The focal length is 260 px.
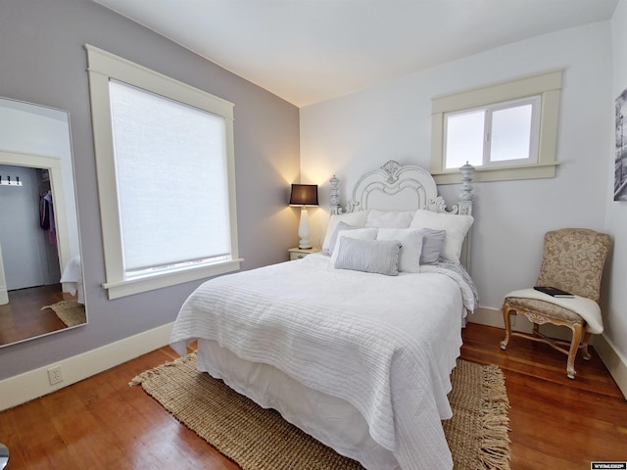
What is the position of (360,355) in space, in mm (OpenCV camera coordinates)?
(190, 493, 1076)

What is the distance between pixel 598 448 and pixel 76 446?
2556 millimetres

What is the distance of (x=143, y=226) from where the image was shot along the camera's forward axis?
2.20m

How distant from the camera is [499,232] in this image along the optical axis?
253cm

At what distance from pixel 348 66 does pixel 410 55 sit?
0.60 meters

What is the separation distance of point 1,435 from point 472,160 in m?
3.92

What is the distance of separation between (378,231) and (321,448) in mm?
1646

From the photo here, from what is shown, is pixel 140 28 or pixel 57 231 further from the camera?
pixel 140 28

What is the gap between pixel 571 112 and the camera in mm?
2195

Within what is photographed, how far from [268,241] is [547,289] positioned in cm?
275

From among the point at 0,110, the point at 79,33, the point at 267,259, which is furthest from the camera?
the point at 267,259

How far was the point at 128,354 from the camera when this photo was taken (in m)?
2.10

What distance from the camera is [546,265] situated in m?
2.24

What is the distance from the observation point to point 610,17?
2002 millimetres

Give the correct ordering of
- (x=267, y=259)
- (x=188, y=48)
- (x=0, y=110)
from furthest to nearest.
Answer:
(x=267, y=259) → (x=188, y=48) → (x=0, y=110)

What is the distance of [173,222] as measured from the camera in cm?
240

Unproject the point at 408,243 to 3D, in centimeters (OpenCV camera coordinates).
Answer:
(78, 7, 217)

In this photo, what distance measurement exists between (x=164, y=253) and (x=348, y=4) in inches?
96.1

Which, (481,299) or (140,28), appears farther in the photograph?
(481,299)

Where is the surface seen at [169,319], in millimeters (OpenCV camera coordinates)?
(-1303, 770, 2398)

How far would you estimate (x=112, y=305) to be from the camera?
2023 mm

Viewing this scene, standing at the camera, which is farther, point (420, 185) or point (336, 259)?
point (420, 185)

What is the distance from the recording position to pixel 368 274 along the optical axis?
78.7 inches
